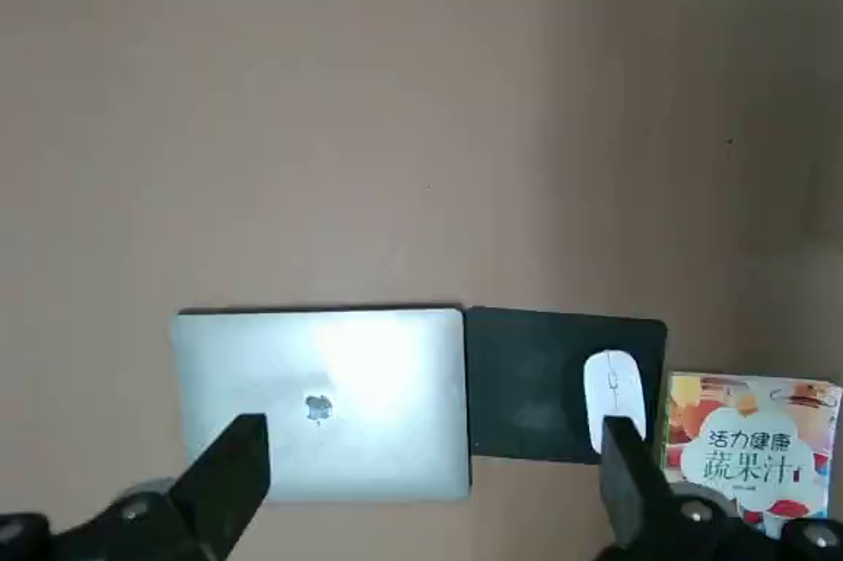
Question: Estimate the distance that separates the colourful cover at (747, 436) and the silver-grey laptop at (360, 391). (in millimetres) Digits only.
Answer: 403

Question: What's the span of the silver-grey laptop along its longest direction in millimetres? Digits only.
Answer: 304

